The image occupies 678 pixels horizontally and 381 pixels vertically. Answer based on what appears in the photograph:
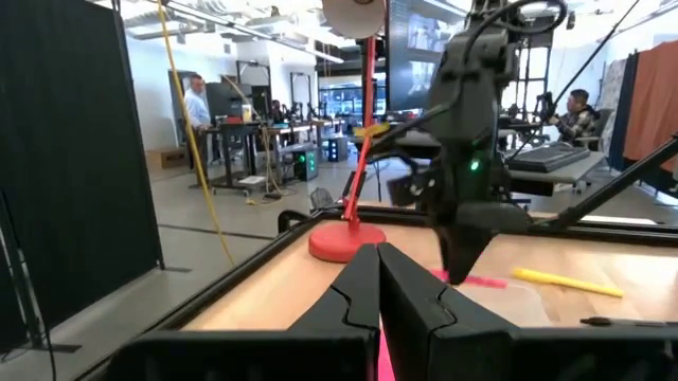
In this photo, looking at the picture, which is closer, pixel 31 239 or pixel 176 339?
pixel 176 339

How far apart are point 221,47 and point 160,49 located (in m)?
0.950

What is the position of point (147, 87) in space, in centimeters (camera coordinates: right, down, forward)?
(-303.7, -167.5, 532.5)

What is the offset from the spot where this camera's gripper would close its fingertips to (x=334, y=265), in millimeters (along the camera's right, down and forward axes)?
(-23, 105, 493)

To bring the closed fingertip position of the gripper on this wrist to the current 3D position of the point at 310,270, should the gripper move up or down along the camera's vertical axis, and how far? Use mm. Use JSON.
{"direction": "down", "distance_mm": 111}

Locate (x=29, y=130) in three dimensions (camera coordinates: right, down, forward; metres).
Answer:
(-1.708, -0.347, 1.853)

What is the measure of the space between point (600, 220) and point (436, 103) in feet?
2.129

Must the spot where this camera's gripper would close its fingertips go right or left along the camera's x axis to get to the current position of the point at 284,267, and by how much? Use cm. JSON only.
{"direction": "left", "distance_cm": 11.0}

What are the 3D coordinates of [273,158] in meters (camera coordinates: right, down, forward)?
(-1.061, -0.562, 5.363)

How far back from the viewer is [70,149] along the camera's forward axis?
2.079m

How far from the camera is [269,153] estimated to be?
206.64 inches

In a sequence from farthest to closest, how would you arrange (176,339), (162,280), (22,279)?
(162,280) > (22,279) > (176,339)

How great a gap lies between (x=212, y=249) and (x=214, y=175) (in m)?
2.657

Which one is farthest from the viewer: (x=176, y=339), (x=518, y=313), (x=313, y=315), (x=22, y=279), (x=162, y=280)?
(x=162, y=280)

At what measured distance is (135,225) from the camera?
2580 mm

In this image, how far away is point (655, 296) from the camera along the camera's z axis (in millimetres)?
470

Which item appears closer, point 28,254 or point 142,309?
point 28,254

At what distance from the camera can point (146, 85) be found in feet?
17.406

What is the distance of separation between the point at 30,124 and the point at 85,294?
43.02 inches

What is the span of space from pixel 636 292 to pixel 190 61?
241.67 inches

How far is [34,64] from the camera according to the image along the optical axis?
1870 mm

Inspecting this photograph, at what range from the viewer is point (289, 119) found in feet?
17.830

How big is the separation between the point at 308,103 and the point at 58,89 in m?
3.835

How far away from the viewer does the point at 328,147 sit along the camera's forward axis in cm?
581.2

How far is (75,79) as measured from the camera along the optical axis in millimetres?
2097

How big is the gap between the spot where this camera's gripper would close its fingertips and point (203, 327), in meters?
0.400

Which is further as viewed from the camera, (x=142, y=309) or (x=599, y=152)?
(x=142, y=309)
